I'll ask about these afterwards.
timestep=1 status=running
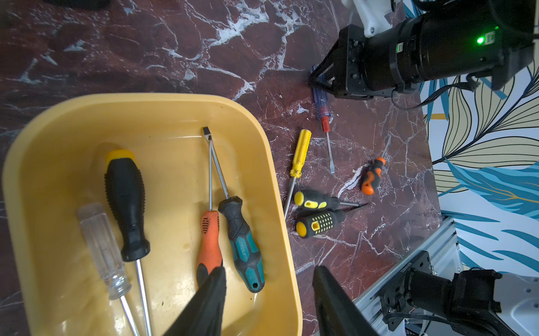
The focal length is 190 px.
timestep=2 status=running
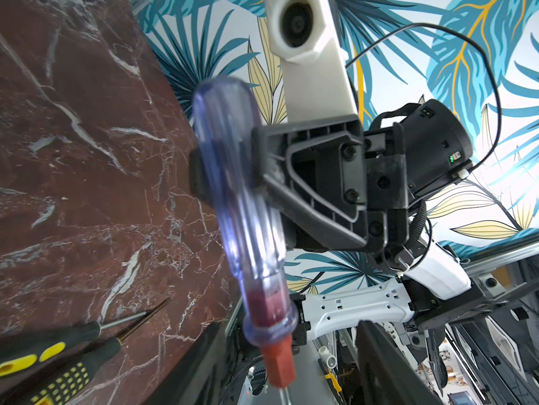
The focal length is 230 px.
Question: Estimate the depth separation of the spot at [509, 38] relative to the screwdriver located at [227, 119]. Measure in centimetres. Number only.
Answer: 40.1

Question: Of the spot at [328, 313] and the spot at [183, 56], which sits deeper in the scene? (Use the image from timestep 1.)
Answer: spot at [183, 56]

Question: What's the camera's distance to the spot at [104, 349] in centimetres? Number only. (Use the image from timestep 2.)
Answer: 25.2

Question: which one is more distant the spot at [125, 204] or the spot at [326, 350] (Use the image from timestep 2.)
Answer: spot at [326, 350]

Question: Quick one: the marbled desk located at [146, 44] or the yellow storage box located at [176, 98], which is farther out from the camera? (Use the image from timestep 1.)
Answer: marbled desk

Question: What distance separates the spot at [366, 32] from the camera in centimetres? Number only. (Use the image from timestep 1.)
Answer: 21.5

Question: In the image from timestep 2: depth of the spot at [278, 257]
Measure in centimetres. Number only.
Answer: 7.8

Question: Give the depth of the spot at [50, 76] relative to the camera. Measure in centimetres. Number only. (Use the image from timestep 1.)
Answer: 15.6

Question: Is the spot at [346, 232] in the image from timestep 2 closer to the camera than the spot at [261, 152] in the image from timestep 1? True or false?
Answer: True.

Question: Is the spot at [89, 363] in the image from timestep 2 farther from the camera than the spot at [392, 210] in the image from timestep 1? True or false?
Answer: False.

